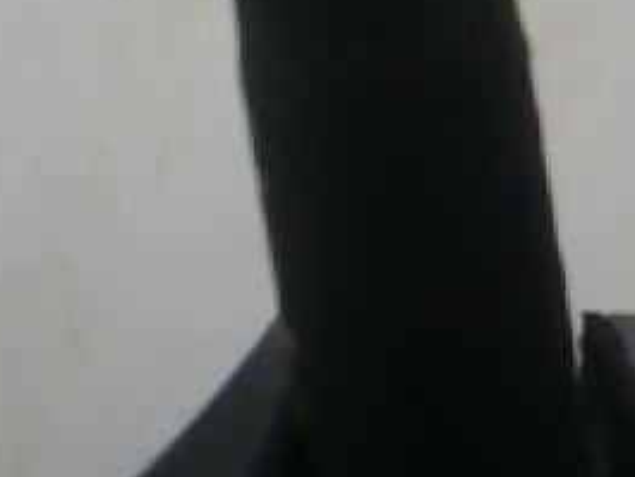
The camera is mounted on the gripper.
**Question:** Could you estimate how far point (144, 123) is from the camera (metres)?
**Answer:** 0.22 metres

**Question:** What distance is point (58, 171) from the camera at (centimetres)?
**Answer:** 22 centimetres

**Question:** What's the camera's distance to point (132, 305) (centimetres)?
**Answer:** 22 centimetres

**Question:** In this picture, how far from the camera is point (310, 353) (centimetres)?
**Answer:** 9 centimetres

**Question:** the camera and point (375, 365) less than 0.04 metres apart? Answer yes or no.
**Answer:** no

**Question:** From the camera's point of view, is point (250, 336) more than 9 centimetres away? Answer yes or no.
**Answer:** yes

